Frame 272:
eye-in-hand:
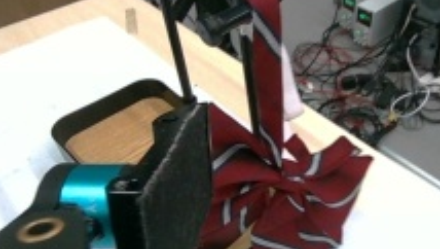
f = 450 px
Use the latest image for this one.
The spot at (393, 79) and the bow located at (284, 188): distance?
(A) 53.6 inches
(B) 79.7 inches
A
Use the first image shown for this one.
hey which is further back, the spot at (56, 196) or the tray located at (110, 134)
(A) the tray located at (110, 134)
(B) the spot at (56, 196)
A
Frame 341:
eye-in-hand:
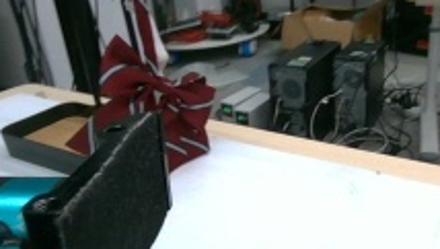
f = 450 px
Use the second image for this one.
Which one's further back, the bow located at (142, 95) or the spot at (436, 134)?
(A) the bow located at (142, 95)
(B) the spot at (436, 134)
B
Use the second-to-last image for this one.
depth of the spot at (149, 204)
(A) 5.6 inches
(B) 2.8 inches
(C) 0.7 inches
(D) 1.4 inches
B
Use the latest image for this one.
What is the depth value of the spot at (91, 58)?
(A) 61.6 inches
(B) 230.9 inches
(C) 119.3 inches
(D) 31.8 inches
A
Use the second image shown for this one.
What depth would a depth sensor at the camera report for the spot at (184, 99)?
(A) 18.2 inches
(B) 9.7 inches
A
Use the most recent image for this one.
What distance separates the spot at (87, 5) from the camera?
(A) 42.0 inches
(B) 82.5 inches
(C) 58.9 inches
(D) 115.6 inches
C
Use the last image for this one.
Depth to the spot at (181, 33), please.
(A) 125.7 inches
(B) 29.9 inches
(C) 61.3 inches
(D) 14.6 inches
A
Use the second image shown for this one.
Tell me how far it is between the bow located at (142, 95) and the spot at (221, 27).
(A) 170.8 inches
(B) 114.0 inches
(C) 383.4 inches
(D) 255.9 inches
B
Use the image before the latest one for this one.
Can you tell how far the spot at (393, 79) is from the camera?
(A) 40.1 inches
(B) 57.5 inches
B
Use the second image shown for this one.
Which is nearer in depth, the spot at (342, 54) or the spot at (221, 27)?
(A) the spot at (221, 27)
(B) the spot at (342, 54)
B
